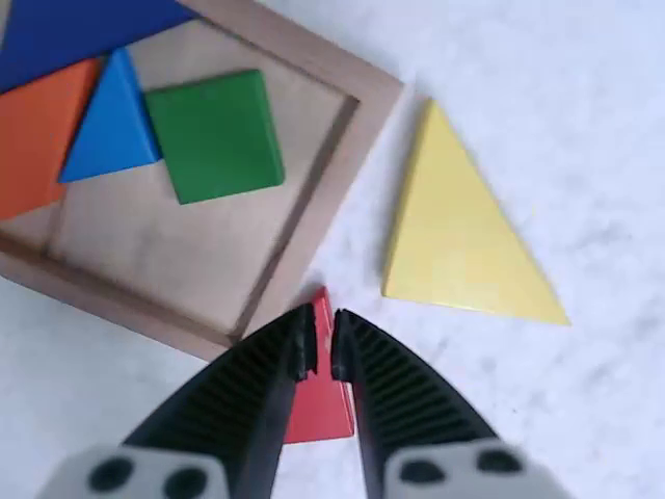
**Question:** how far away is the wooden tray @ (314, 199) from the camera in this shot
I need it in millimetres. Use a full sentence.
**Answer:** Along the camera's viewing axis, the wooden tray @ (314, 199) is 152 mm out.

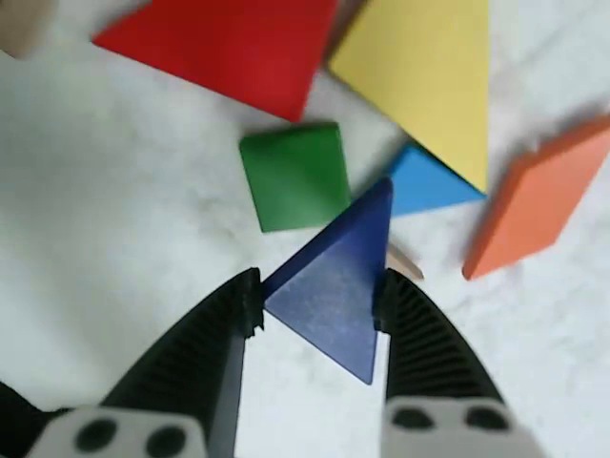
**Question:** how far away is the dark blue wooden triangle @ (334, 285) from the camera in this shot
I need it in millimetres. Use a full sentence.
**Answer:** Along the camera's viewing axis, the dark blue wooden triangle @ (334, 285) is 124 mm out.

